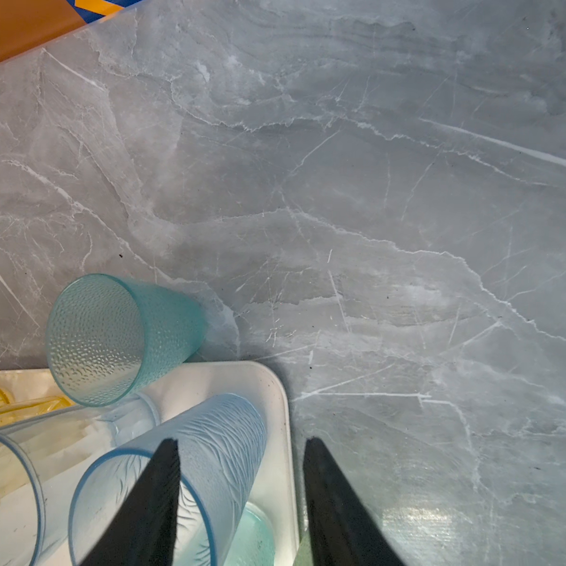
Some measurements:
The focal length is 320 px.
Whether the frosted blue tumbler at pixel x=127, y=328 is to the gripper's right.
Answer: No
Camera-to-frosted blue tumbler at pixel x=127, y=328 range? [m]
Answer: The camera is separated from the frosted blue tumbler at pixel x=127, y=328 by 0.199 m.
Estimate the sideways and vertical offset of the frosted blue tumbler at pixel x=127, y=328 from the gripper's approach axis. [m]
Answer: Aligning the claw with the frosted blue tumbler at pixel x=127, y=328 in the gripper's own frame takes 0.073 m left and 0.031 m down.
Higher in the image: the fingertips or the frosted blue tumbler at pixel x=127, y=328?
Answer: The frosted blue tumbler at pixel x=127, y=328 is higher in the image.
